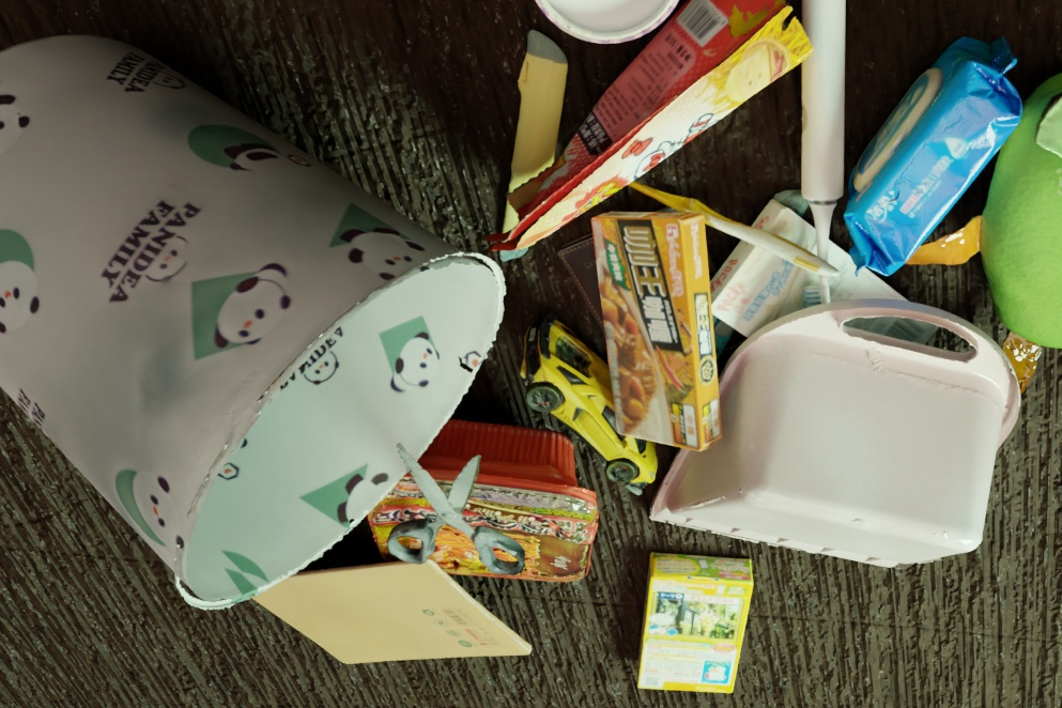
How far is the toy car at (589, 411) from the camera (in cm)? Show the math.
Opposite edges: (523, 346), (657, 468)
Actual size ≈ 13.0 cm
Size in pixels = √((657 − 523)² + (468 − 346)²) = 181 px
Focal length ≈ 980 px
Depth = focal length × actual size ÷ size in pixels = 980 × 13.0 ÷ 181 = 70.4 cm
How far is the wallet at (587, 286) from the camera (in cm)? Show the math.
Opposite edges: (557, 254), (719, 357)
Actual size ≈ 13.6 cm
Size in pixels = √((719 − 557)² + (357 − 254)²) = 192 px
Depth = focal length × actual size ÷ size in pixels = 980 × 13.6 ÷ 192 = 69.4 cm
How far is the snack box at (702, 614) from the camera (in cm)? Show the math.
Opposite edges: (695, 555), (695, 691)
Actual size ≈ 11.9 cm
Size in pixels = 691 − 555 = 136 px
Depth = focal length × actual size ÷ size in pixels = 980 × 11.9 ÷ 136 = 85.8 cm
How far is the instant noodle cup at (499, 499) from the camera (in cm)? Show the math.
Opposite edges: (368, 516), (599, 516)
Actual size ≈ 17.0 cm
Size in pixels = 599 − 368 = 231 px
Depth = focal length × actual size ÷ size in pixels = 980 × 17.0 ÷ 231 = 72.1 cm
